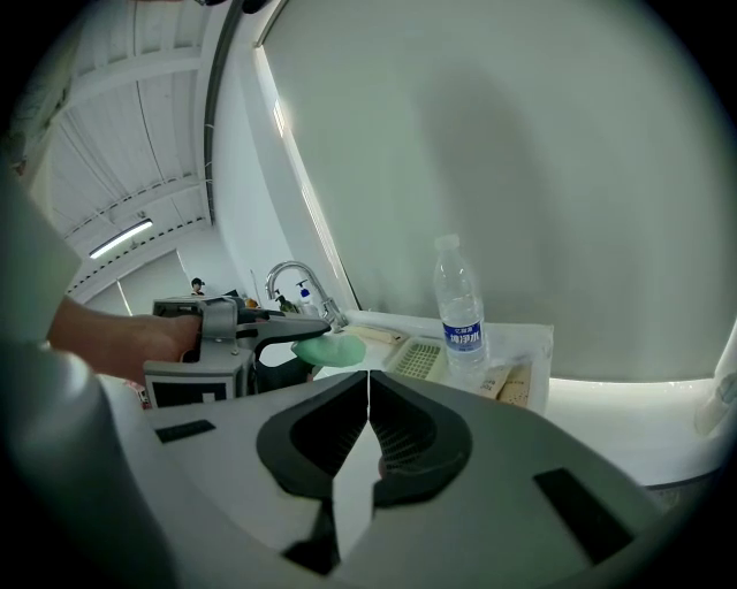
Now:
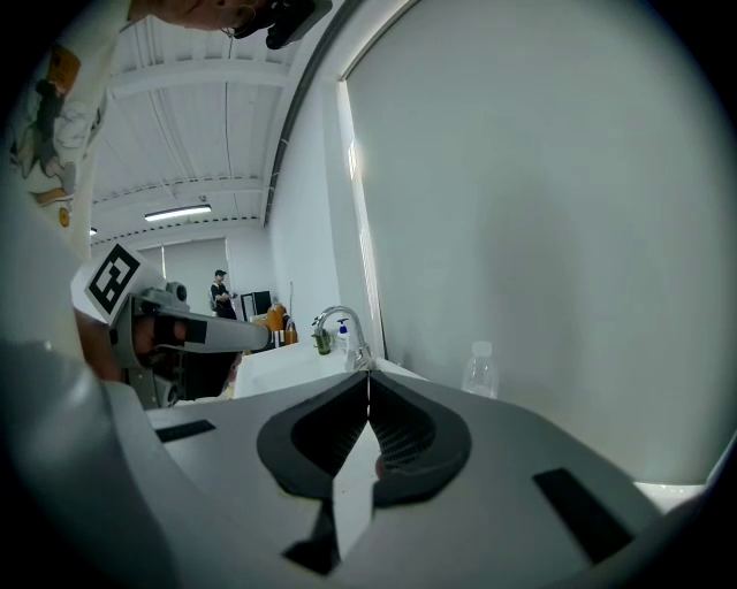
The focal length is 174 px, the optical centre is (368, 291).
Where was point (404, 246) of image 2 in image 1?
[349, 188]
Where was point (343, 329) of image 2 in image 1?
[305, 292]
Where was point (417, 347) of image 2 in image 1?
[389, 293]
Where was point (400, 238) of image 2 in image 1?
[343, 181]
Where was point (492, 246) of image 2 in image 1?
[439, 158]
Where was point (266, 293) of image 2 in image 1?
[233, 293]
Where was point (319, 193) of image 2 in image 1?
[250, 161]
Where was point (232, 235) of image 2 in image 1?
[182, 244]
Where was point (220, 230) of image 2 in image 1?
[169, 243]
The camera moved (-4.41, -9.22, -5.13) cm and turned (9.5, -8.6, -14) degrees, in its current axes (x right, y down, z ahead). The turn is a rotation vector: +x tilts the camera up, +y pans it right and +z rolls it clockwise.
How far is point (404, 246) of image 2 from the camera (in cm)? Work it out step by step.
Same point in image 1: (349, 188)
Lens distortion: too large to triangulate
Depth by eye ≈ 70.4 cm
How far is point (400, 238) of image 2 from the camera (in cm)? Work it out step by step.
Same point in image 1: (343, 181)
Lens distortion: too large to triangulate
Depth by eye ≈ 71.6 cm
